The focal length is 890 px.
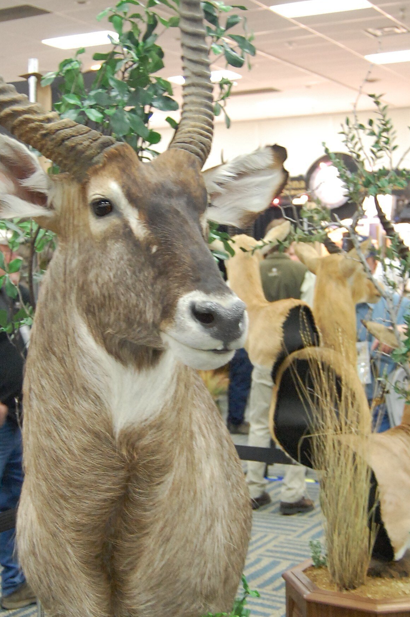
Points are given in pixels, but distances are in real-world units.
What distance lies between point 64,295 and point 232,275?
2.28 m

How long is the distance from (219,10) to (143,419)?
101 centimetres

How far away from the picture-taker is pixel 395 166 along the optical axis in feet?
9.06

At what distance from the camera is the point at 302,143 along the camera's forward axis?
691 inches

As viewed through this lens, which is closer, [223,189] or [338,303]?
[223,189]

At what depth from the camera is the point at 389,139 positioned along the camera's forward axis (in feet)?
7.81

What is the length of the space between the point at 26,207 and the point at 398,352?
1.22 m

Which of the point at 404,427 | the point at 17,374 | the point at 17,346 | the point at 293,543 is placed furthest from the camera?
the point at 293,543

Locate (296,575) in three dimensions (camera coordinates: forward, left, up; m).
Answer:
(2.45, -0.25, -0.73)

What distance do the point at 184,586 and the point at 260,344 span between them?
1.80 metres

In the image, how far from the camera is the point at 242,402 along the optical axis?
7.94 m

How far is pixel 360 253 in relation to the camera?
97.8 inches

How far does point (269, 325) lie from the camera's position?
10.2 feet

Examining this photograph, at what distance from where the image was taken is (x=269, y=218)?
1329 centimetres

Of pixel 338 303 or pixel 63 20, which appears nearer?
pixel 338 303

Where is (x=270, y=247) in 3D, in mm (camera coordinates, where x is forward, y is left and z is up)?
(2632, -193, 180)

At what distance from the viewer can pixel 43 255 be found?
216 centimetres

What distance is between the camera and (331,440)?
7.94ft

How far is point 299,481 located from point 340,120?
1208 centimetres

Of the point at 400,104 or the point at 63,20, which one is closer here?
the point at 63,20

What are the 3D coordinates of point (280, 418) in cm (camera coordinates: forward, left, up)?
(264, -22, -33)

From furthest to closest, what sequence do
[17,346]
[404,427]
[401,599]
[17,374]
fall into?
1. [17,374]
2. [17,346]
3. [404,427]
4. [401,599]

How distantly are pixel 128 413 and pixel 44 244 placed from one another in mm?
651
